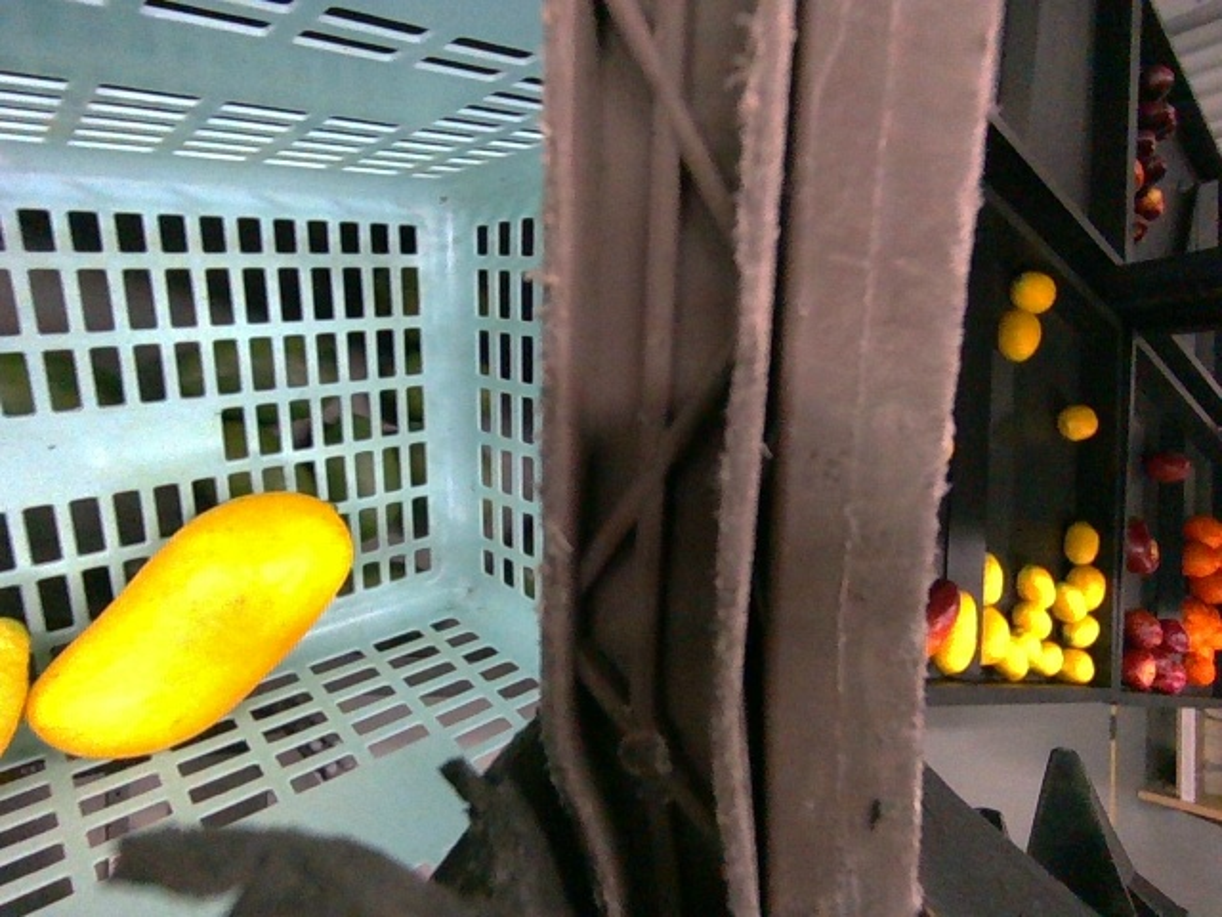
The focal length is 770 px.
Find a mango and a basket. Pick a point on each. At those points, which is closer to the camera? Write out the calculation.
Mango: at (191, 623), depth ≈ 25.7 cm
Basket: at (230, 383), depth ≈ 29.9 cm
Depths: 25.7 < 29.9
Answer: mango
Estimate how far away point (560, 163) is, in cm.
7.1
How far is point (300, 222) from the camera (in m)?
0.303
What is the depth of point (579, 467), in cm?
7.7
